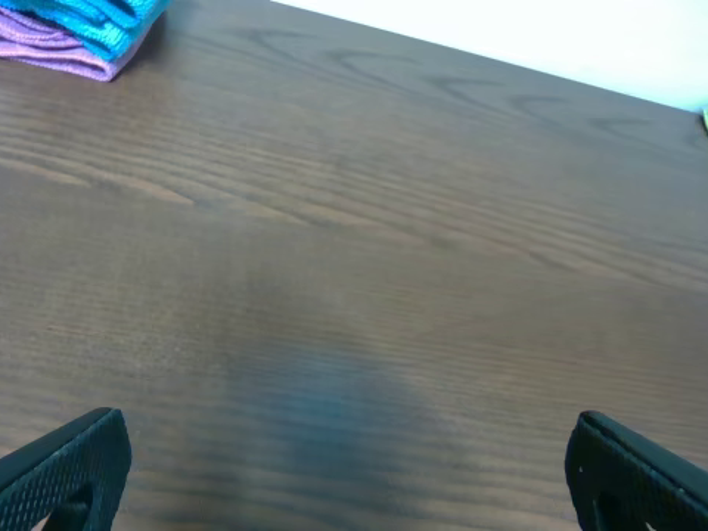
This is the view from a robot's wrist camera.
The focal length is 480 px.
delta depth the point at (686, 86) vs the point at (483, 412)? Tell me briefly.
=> 39.1 centimeters, approximately.
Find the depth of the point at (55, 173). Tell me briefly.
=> Approximately 28.7 centimeters.
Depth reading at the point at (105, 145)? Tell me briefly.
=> About 31.4 centimeters.
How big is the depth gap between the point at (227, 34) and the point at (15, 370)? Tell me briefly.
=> My estimate is 25.0 centimeters.
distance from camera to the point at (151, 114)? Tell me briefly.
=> It's about 34.7 centimeters away.
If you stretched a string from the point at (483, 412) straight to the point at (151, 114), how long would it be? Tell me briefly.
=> Around 30.3 centimeters, point to point.
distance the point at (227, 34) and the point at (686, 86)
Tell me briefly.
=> Approximately 60.2 centimeters.
